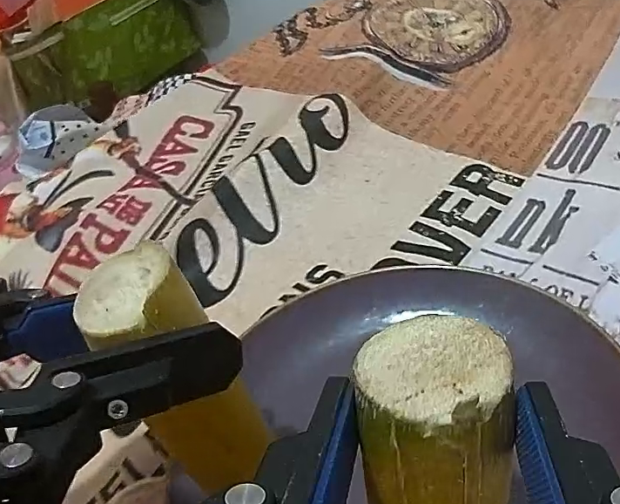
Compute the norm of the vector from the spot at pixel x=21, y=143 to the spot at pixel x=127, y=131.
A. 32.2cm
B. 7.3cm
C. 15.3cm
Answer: A. 32.2cm
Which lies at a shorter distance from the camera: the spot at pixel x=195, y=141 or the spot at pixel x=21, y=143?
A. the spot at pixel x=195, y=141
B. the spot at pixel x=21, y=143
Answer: A. the spot at pixel x=195, y=141
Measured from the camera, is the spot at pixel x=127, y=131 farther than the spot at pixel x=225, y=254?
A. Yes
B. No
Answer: A. Yes
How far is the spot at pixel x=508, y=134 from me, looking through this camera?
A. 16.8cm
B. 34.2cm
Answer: B. 34.2cm
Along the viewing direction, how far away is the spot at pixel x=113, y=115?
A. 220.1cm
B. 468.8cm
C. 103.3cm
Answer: C. 103.3cm
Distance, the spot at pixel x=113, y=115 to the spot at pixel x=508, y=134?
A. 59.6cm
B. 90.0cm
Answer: B. 90.0cm
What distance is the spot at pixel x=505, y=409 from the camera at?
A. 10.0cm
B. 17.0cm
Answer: A. 10.0cm
